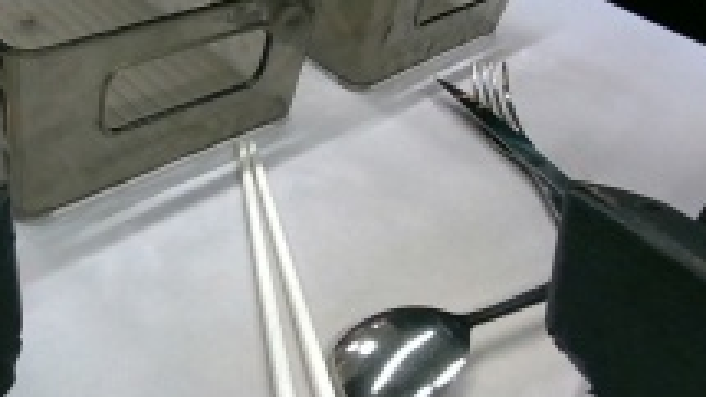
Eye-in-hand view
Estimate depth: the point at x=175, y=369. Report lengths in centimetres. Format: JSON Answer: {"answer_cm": 23.0}
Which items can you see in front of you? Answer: Two metal bins, white sticks, a spoon, a fork, a dark pointed utensil
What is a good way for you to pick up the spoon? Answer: Gently grip its handle
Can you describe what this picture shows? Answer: Shiny utensils and a pair of thin white sticks lie on a white surface near two metal bins with slots, with dark gripper parts at the edges.
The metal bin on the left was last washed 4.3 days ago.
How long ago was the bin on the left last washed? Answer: It was last washed 4.3 days ago.
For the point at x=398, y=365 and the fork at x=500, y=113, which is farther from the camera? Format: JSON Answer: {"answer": "fork at x=500, y=113"}
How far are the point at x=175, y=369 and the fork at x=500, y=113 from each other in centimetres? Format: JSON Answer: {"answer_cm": 24.6}
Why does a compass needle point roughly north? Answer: Its magnetized needle lines up with the Earth's magnetic field.
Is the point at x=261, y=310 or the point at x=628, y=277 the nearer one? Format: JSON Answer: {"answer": "point at x=628, y=277"}
